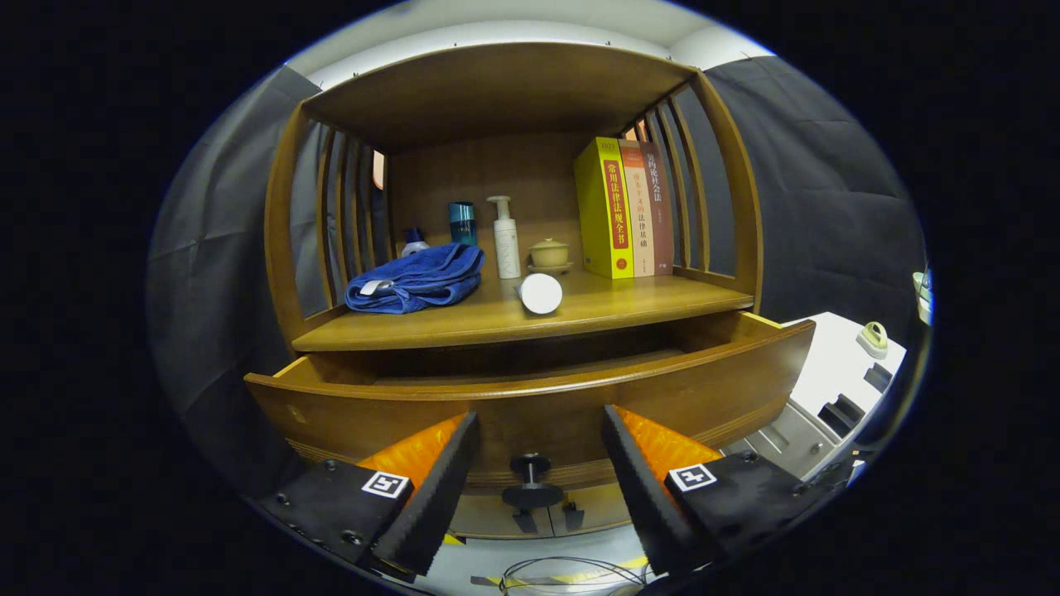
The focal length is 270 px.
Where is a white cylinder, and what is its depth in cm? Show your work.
Pixel: (539, 288)
Endpoints: (519, 293), (561, 293)
Apparent span = 561 − 519 = 42 px
Real span ≈ 3.8 cm
Depth = focal length × real span / apparent span = 270 × 3.8 / 42 = 24.4 cm
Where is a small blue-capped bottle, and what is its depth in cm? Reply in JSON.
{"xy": [461, 209], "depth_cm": 47.1}
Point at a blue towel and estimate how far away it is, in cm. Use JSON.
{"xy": [432, 276], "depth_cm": 32.0}
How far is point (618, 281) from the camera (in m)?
0.392
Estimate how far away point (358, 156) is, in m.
0.336
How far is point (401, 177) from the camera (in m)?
0.480
